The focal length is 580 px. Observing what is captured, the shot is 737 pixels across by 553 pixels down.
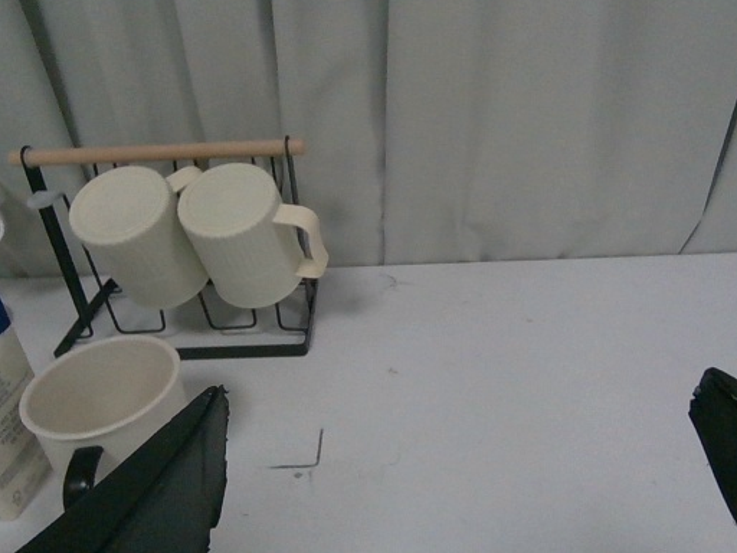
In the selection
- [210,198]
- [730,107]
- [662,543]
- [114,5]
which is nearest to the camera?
[662,543]

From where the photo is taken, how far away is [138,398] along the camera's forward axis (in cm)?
42.9

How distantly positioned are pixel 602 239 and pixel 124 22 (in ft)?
1.65

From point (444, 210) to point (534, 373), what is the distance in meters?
0.19

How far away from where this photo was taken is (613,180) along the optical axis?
55.5 cm

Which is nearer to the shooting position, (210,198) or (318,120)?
(210,198)

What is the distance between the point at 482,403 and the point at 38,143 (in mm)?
464

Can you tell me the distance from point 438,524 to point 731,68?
44.8cm

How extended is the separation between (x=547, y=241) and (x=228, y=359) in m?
0.35

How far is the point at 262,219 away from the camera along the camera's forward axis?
41.6 centimetres

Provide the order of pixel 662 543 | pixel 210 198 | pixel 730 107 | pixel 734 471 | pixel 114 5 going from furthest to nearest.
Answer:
pixel 730 107 → pixel 114 5 → pixel 210 198 → pixel 662 543 → pixel 734 471

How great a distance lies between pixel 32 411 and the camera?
35.7cm

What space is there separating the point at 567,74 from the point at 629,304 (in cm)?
22.9

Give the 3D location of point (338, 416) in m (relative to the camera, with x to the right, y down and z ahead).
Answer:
(-0.023, 0.109, 0.450)

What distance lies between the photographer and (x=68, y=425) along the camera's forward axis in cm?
39.5

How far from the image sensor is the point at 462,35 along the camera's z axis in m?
0.47

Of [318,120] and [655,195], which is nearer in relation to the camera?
[318,120]

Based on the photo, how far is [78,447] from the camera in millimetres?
334

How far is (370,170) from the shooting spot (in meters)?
0.55

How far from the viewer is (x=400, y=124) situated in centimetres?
51.6

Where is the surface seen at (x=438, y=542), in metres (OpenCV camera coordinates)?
(0.044, 0.165, 0.358)

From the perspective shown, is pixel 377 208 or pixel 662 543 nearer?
pixel 662 543

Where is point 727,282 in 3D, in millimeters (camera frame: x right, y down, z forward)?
(371, 7, 574)
